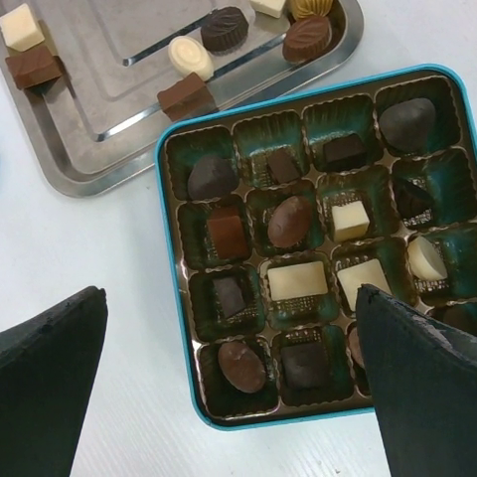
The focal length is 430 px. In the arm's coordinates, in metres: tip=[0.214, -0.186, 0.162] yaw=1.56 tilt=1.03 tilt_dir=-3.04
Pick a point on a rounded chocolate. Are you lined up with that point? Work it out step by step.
Rounded chocolate: pixel (241, 365)
Spot straight below the gripper: (267, 296)
Error right in the image ≈ -0.017 m
Error up in the image ≈ -0.043 m
Image right, in the arm's axes = (cos(yaw), sin(yaw)) = (cos(1.56), sin(1.56)) = (0.011, 1.000)
Image up, in the arm's axes = (-sin(yaw), cos(yaw)) = (-1.000, 0.011)
Move = error right × image right + error up × image up = -0.017 × (0.011, 1.000) + (-0.043) × (-1.000, 0.011) = (0.043, -0.017) m
Goal = tip + move = (0.214, -0.186) + (0.043, -0.017) = (0.257, -0.203) m
Length of the move = √(0.043² + (-0.017)²) = 0.046 m
Lined up (within 0.02 m)? 0.046 ≥ 0.02, so no
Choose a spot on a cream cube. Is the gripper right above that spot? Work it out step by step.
Cream cube: pixel (19, 25)
Spot straight below the gripper: (267, 296)
Error right in the image ≈ -0.191 m
Error up in the image ≈ 0.210 m
Image right, in the arm's axes = (cos(yaw), sin(yaw)) = (cos(1.56), sin(1.56)) = (0.011, 1.000)
Image up, in the arm's axes = (-sin(yaw), cos(yaw)) = (-1.000, 0.011)
Move = error right × image right + error up × image up = -0.191 × (0.011, 1.000) + 0.210 × (-1.000, 0.011) = (-0.212, -0.189) m
Goal = tip + move = (0.214, -0.186) + (-0.212, -0.189) = (0.002, -0.375) m
Length of the move = √((-0.212)² + (-0.189)²) = 0.284 m
Lined up (within 0.02 m)? 0.284 ≥ 0.02, so no
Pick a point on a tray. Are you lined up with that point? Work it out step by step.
Tray: pixel (297, 121)
Spot straight below the gripper: (267, 296)
Error right in the image ≈ 0.022 m
Error up in the image ≈ 0.104 m
Image right, in the arm's axes = (cos(yaw), sin(yaw)) = (cos(1.56), sin(1.56)) = (0.011, 1.000)
Image up, in the arm's axes = (-sin(yaw), cos(yaw)) = (-1.000, 0.011)
Move = error right × image right + error up × image up = 0.022 × (0.011, 1.000) + 0.104 × (-1.000, 0.011) = (-0.104, 0.023) m
Goal = tip + move = (0.214, -0.186) + (-0.104, 0.023) = (0.110, -0.163) m
Length of the move = √((-0.104)² + 0.023²) = 0.107 m
Lined up (within 0.02 m)? 0.107 ≥ 0.02, so no
